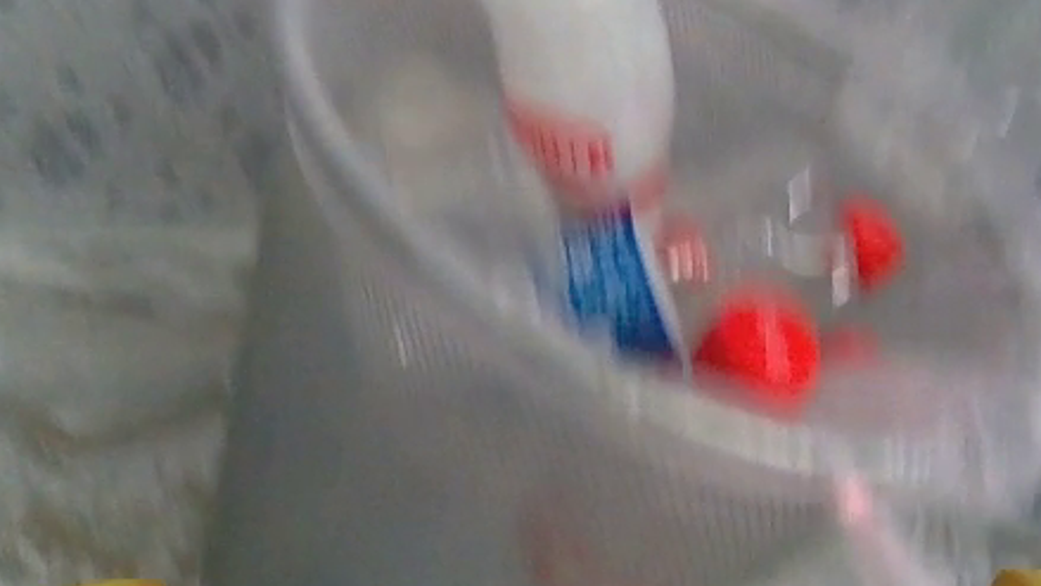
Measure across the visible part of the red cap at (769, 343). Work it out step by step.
True size ≈ 2.8 cm
Opposite edges: (716, 315), (816, 369)
Apparent size = √((816 − 716)² + (369 − 315)²) = 114 px
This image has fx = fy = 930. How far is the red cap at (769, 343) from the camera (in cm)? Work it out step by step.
Distance from the camera = focal length × true size ÷ apparent size = 930 × 2.8 ÷ 114 = 22.8 cm
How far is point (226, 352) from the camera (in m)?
0.507
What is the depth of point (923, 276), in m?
0.316
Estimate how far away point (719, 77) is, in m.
0.369
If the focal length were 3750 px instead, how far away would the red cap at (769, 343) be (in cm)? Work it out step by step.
Distance from the camera = focal length × true size ÷ apparent size = 3750 × 2.8 ÷ 114 = 92.1 cm
